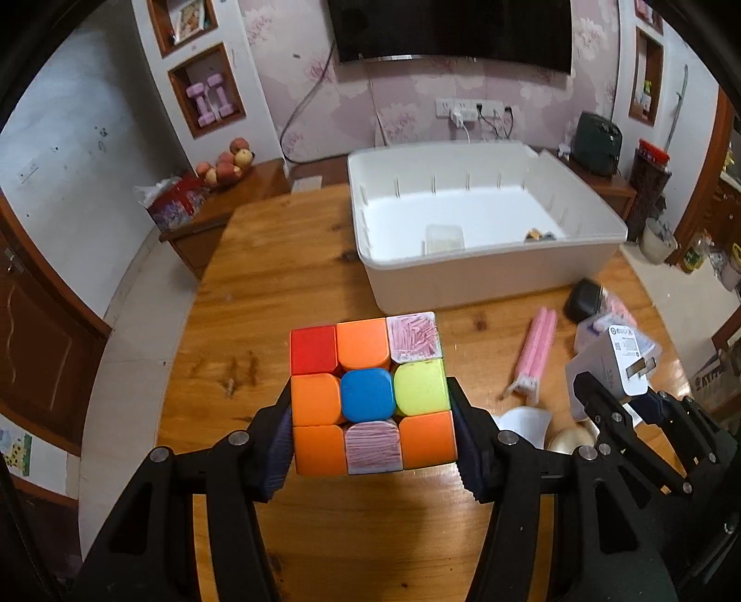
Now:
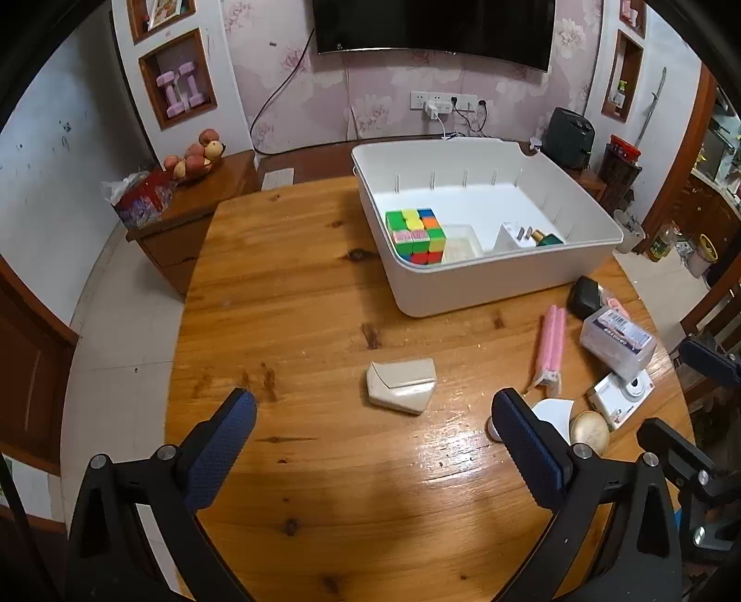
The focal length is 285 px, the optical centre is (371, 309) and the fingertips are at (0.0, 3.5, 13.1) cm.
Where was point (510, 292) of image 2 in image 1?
[495, 293]
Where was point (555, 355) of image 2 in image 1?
[537, 360]
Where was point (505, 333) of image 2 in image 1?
[488, 336]
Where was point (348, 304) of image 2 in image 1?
[332, 301]
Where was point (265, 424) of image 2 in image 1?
[243, 405]
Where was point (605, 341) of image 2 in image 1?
[598, 348]
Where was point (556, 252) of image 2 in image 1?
[545, 249]
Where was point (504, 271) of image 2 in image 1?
[482, 269]
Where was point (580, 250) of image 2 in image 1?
[577, 248]
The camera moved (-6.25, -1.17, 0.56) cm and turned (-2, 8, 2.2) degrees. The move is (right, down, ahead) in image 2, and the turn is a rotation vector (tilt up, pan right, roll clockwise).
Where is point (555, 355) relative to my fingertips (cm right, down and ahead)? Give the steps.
Same point in image 1: (537, 360)
Lens distortion: too large to triangulate
Estimated depth ≈ 23.0 cm
Right of the camera ≈ 17.7 cm
Down from the camera ≈ 4.4 cm
From the fingertips = (right, down, depth) − fingertips = (17.7, 4.4, 23.0) − (0.0, 3.5, 13.1) = (17.7, 0.9, 9.9) cm
Would closing now pinch that exact spot? no
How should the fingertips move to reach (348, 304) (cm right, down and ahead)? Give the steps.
Same point in image 1: (332, 301)
Lens distortion: small
Corrected for the turn = (332, 301) rotated by (2, -8, -2.2) degrees = (290, 293)
Parallax in x = 290 − 348 = -58 px
Pixels from centre = 290 − 371 = -81 px
Depth = (focal length × move right − pixels from centre × move ahead) ÷ parallax = (285 × (-6.25) − (-81) × 0.56) ÷ (-58) = (-1781.25 − (-45.36)) ÷ (-58) = -1735.89 ÷ (-58) = 29.9 cm
Right of the camera = (x − centre x) × depth ÷ focal length = (348 − 371) × 29.9 ÷ 285 = -2.4 cm
Down from the camera = (y − centre y) × depth ÷ focal length = (304 − 309) × 29.9 ÷ 285 = -0.5 cm
From the fingertips = (right, down, depth) − fingertips = (-2.4, -0.5, 29.9) − (0.0, 3.5, 13.1) = (-2.4, -4.0, 16.8) cm
Would closing now pinch that exact spot? no
